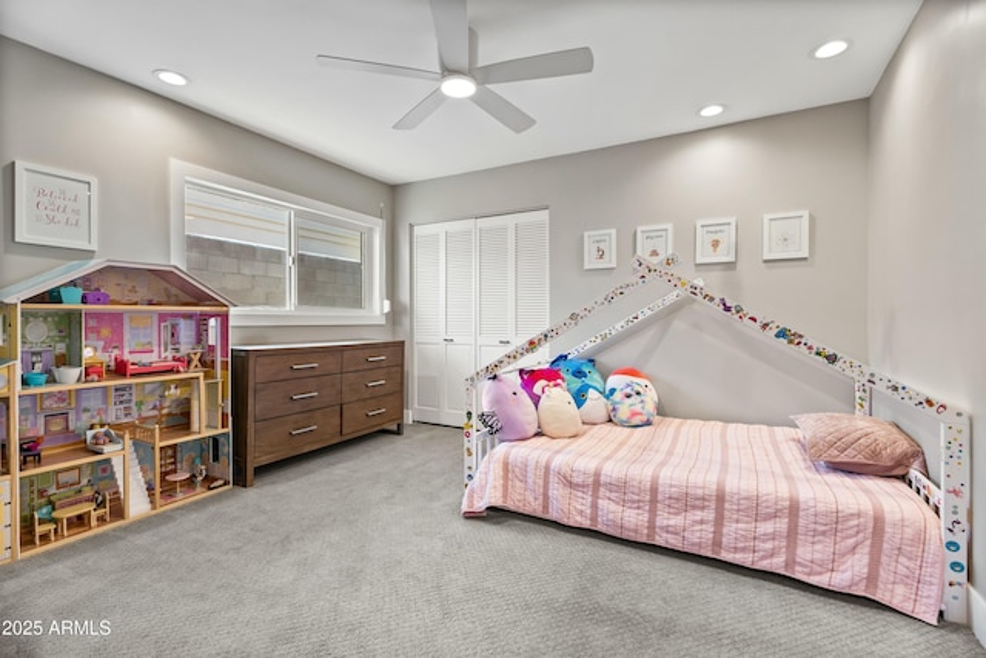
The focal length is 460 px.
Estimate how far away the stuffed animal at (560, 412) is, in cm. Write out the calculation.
Endpoints: (560, 386), (560, 438)
True span: about 31.4 cm
Span in pixels = 438 - 386 = 52 px
Distance = focal length * true span / span in pixels = 460 * 31.4 / 52 = 277.8 cm
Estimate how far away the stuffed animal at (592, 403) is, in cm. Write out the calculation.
Endpoints: (591, 387), (591, 425)
True span: about 25.9 cm
Span in pixels = 425 - 387 = 38 px
Distance = focal length * true span / span in pixels = 460 * 25.9 / 38 = 313.5 cm
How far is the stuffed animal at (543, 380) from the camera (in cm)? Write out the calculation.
Endpoints: (526, 393), (559, 370)
True span: about 26.7 cm
Span in pixels = sqrt((559 - 526)^2 + (393 - 370)^2) = 40 px
Distance = focal length * true span / span in pixels = 460 * 26.7 / 40 = 307.1 cm
